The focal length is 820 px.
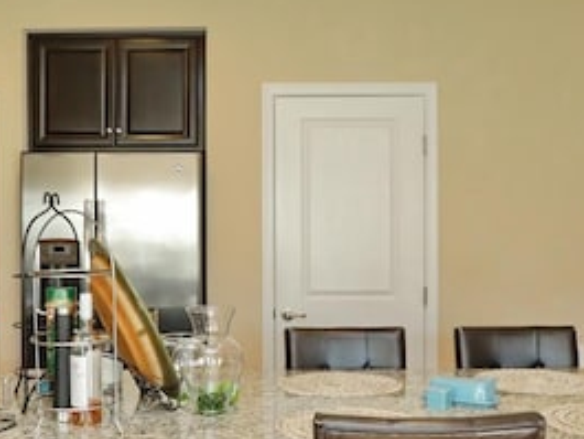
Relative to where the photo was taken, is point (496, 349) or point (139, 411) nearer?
point (139, 411)

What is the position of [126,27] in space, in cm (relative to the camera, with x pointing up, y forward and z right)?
(97, 416, -84)

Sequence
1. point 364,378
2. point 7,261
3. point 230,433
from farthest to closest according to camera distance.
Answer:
point 7,261 > point 364,378 > point 230,433

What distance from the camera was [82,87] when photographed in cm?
416

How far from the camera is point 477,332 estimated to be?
291 cm

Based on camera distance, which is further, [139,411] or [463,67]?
[463,67]

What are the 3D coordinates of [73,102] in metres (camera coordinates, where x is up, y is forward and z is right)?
(0.59, 4.16, -1.12)

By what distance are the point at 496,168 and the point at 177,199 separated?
162 cm

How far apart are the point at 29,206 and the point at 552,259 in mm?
2615

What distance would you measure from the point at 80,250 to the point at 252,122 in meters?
1.12

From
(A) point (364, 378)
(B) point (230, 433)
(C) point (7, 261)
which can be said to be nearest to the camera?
(B) point (230, 433)

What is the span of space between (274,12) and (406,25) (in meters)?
0.67

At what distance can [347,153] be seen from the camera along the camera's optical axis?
4215 mm

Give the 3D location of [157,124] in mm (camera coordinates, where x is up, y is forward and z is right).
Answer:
(481, 4177, -690)

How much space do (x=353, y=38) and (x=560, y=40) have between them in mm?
1043

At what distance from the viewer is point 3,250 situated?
13.3ft

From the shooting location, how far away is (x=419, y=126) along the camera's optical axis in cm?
422

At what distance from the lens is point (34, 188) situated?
391 centimetres

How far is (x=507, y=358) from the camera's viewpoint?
2878 mm

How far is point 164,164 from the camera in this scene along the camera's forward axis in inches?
155

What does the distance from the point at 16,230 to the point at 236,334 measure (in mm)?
1222

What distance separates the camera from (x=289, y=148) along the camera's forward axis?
4.20m

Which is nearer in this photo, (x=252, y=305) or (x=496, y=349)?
(x=496, y=349)
